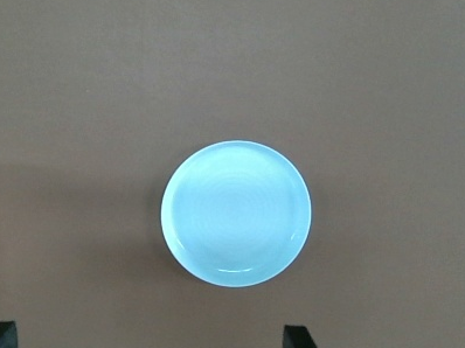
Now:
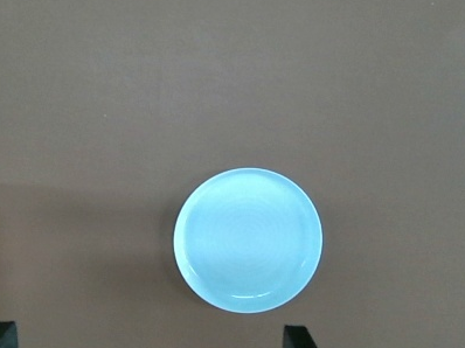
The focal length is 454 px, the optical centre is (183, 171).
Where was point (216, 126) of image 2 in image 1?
[201, 99]
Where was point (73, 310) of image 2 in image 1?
[62, 288]
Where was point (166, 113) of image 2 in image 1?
[150, 87]
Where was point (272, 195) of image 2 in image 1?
[260, 168]
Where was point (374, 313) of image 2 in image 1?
[365, 284]
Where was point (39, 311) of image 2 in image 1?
[28, 290]
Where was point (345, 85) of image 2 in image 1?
[332, 53]
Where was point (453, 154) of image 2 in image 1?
[443, 122]
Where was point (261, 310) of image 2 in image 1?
[251, 283]
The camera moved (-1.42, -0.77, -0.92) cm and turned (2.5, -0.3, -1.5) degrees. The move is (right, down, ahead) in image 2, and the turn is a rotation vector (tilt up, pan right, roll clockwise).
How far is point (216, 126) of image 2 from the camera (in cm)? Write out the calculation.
Same point in image 1: (201, 99)
Lens distortion: small
Corrected for the turn = (201, 99) rotated by (-2.5, 0.3, 1.5) degrees = (205, 120)
Disparity in x = 205 - 216 = -11 px
Pixels from centre = 205 - 183 = 22 px
Depth = (focal length * move right - pixels from centre * move ahead) / disparity = (454 * (-1.42) - 22 * (-0.92)) / (-11) = (-644.68 - (-20.24)) / (-11) = -624.44 / (-11) = 56.8 cm
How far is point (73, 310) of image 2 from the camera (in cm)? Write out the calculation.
Same point in image 1: (62, 288)
Lens distortion: small
Corrected for the turn = (62, 288) rotated by (-2.5, 0.3, 1.5) degrees = (60, 306)
Disparity in x = 60 - 73 = -13 px
Pixels from centre = 60 - 183 = -123 px
Depth = (focal length * move right - pixels from centre * move ahead) / disparity = (454 * (-1.42) - (-123) * (-0.92)) / (-13) = (-644.68 - 113.16) / (-13) = -757.84 / (-13) = 58.3 cm
